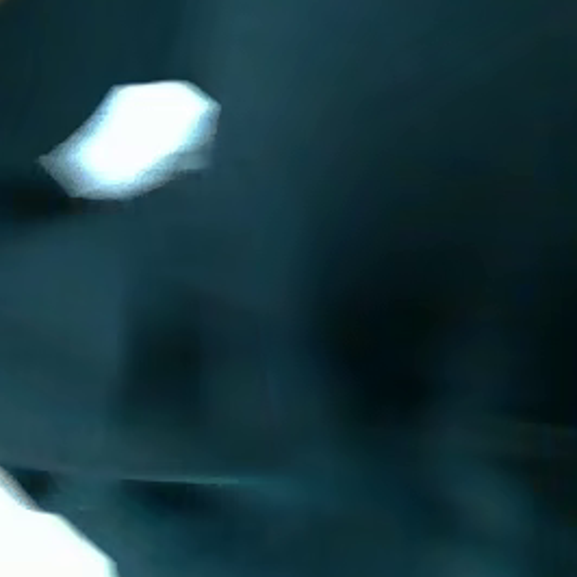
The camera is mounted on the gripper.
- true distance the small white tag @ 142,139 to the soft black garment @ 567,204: 12 cm
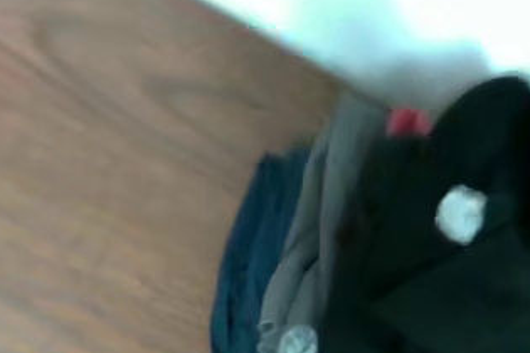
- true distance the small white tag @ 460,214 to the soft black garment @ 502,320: 7 cm
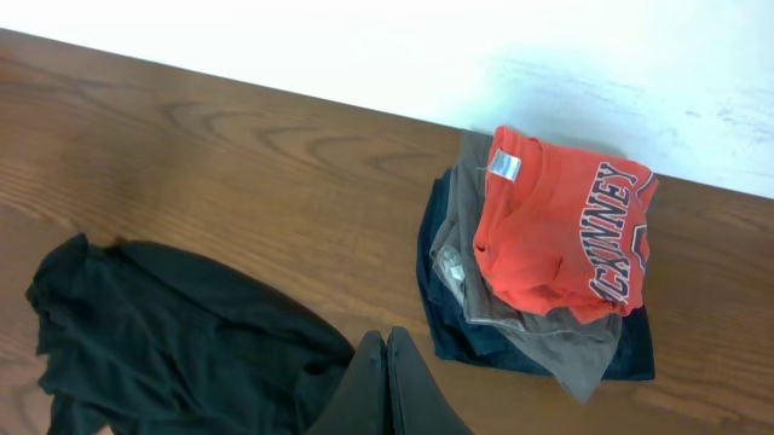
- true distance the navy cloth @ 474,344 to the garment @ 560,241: 16 cm
